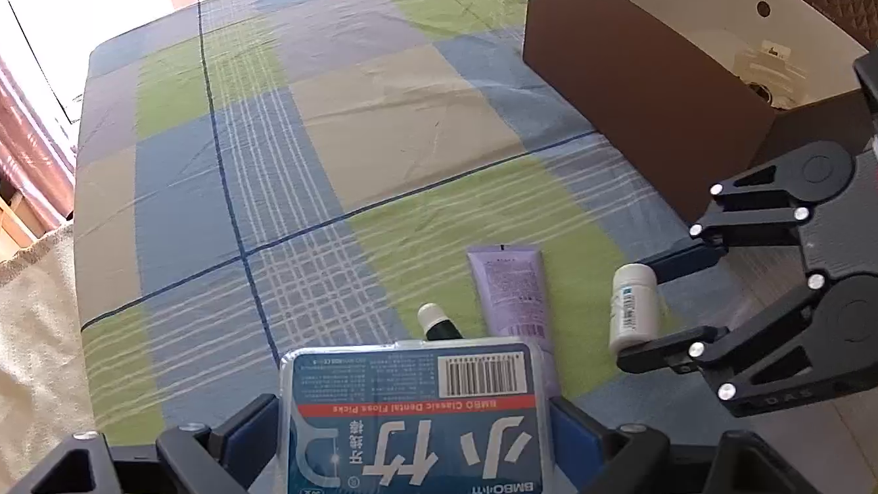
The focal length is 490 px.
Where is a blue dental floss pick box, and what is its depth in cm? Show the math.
Position in the image: (403, 423)
Edge pixels: (279, 432), (548, 420)
Span in the image = √((548 − 279)² + (432 − 420)²) = 269 px
True span ≈ 7.8 cm
Distance = focal length × true span ÷ span in the image = 490 × 7.8 ÷ 269 = 14.2 cm
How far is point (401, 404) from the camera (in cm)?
13.9
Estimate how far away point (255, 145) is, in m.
0.36
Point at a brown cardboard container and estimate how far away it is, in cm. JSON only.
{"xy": [666, 97], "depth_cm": 27.8}
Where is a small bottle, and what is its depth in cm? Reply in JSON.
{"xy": [633, 305], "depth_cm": 23.0}
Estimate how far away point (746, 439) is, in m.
0.08
